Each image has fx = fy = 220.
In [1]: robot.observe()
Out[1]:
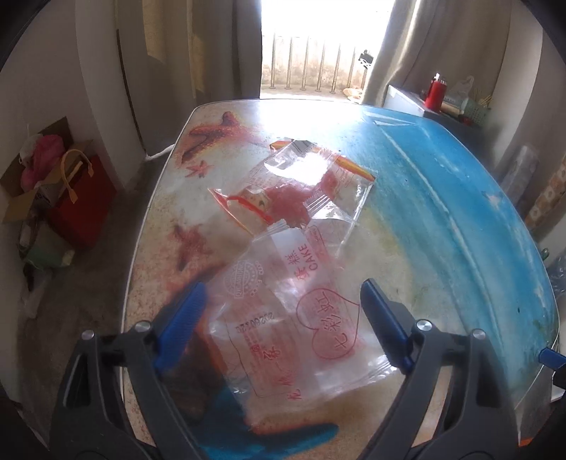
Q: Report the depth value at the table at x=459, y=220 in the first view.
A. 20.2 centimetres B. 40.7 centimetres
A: A. 20.2 centimetres
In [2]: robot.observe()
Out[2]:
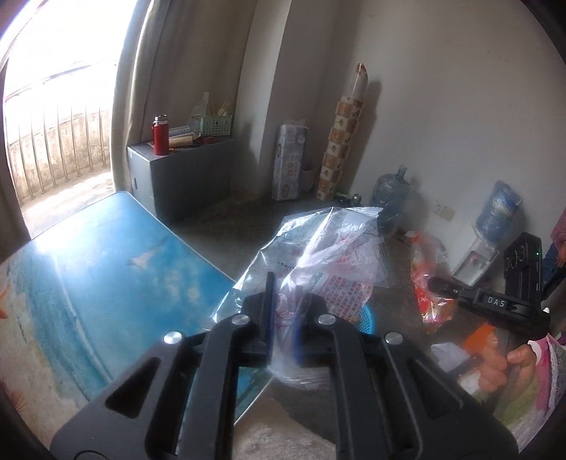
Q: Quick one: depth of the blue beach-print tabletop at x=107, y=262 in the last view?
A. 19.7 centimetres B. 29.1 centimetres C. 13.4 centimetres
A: B. 29.1 centimetres
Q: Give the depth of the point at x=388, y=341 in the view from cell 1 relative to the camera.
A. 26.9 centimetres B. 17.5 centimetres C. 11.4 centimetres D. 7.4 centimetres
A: D. 7.4 centimetres
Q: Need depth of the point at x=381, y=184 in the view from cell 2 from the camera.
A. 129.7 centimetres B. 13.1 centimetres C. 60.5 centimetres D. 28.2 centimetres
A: A. 129.7 centimetres
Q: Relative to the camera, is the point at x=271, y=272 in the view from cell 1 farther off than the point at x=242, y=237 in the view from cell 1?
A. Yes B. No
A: B. No
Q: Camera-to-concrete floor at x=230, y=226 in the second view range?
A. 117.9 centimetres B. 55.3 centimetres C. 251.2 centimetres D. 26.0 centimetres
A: A. 117.9 centimetres
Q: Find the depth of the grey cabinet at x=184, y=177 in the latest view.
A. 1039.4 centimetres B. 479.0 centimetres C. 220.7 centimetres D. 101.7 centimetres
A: D. 101.7 centimetres
